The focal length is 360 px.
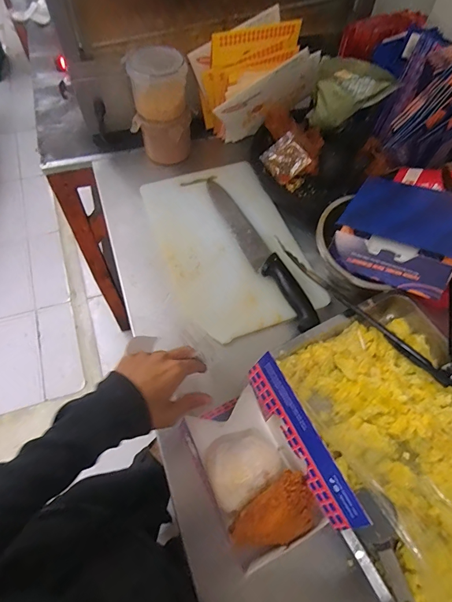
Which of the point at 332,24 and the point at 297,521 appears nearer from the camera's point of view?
the point at 297,521

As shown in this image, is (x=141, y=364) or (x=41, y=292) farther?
(x=41, y=292)

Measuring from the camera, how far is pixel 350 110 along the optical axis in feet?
2.056

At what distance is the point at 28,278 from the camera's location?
160.9cm

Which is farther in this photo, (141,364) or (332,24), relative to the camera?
(332,24)

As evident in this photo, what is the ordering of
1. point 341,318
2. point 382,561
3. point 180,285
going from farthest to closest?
point 180,285
point 341,318
point 382,561

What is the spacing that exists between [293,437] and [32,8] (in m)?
1.456

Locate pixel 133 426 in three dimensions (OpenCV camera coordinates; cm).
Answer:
(-9.0, 12.1, 34.5)

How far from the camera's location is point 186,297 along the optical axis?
0.579 metres

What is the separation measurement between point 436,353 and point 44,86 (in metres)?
1.061

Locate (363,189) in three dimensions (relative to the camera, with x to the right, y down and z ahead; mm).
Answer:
(227, -184, 591)

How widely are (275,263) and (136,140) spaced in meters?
0.453

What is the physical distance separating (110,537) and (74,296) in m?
1.357

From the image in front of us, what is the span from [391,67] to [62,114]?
2.347 feet

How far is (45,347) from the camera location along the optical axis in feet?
4.855

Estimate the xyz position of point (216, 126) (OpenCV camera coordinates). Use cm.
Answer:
(-2.2, -39.7, 81.1)

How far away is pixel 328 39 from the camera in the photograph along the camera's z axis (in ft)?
2.666

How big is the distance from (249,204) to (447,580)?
2.076 ft

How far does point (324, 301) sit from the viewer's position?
23.35 inches

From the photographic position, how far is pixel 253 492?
0.404 m

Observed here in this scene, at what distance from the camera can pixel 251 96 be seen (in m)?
0.631

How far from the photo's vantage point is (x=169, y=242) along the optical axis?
626 millimetres

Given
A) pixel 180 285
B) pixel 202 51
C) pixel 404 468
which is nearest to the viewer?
pixel 404 468
